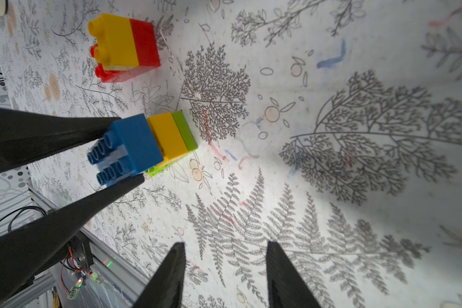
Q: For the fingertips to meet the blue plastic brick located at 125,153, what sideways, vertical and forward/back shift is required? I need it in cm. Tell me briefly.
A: You'd move 5.9 cm to the left, 2.4 cm up and 4.1 cm forward.
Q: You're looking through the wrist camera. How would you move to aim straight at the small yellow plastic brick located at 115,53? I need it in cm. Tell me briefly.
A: About 7.5 cm to the left and 7.0 cm up.
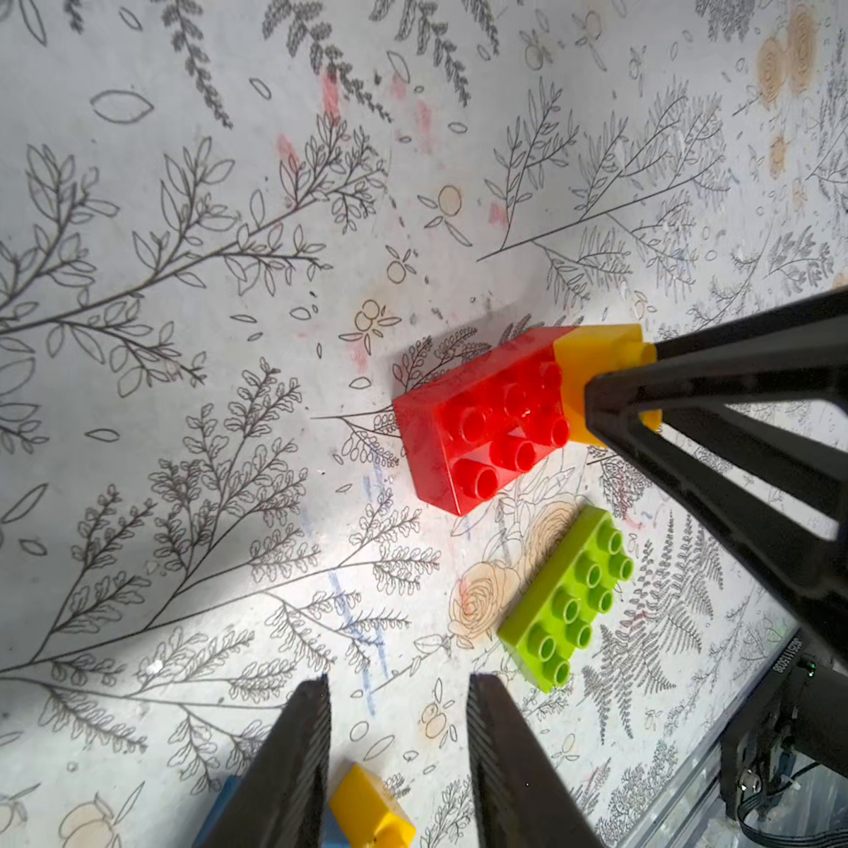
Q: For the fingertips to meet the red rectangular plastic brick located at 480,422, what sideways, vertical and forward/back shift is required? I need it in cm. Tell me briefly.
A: You'd move 2.3 cm to the right, 3.1 cm up and 5.2 cm forward.
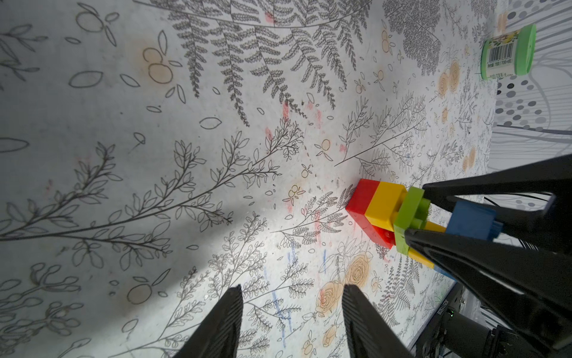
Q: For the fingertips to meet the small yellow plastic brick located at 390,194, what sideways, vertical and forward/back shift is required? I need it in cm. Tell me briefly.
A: You'd move 7.7 cm to the right, 0.9 cm up and 7.2 cm forward.
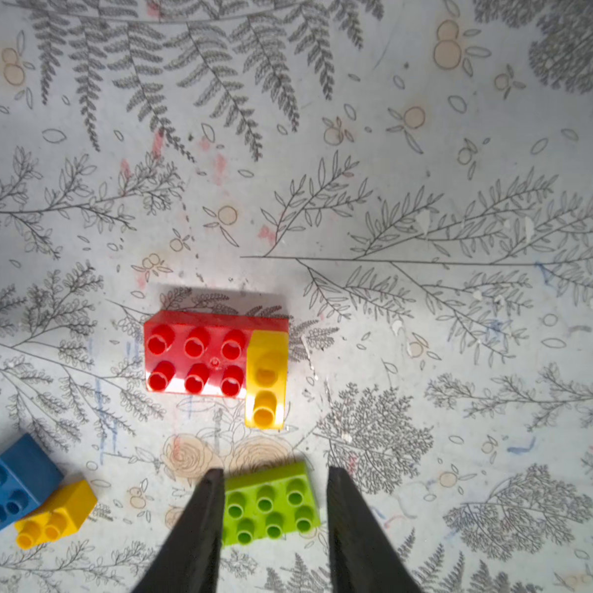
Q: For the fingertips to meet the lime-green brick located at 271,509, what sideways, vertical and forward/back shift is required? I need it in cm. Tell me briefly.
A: You'd move 0.3 cm to the left, 7.8 cm down and 4.3 cm forward.
